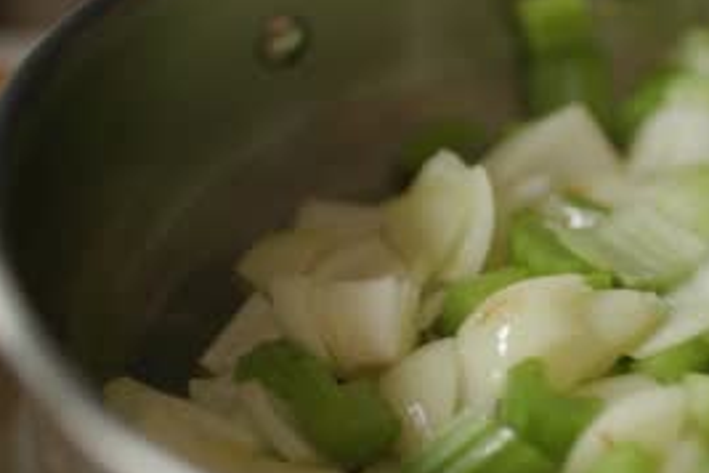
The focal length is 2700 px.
### How wide must the gripper open to fit around the chopped onion at (x=548, y=333)? [centimeters] Format: JSON
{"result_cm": 2.1}

### What's the range from the camera to the white onion piece at (x=229, y=453)? [centimeters] Format: JSON
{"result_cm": 48.6}

### Report the longest visible dimension of the chopped onion at (x=548, y=333). [centimeters] Format: JSON
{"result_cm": 3.9}

### What does the chopped celery at (x=322, y=402) measure lengthwise? [centimeters] Format: JSON
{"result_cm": 3.2}

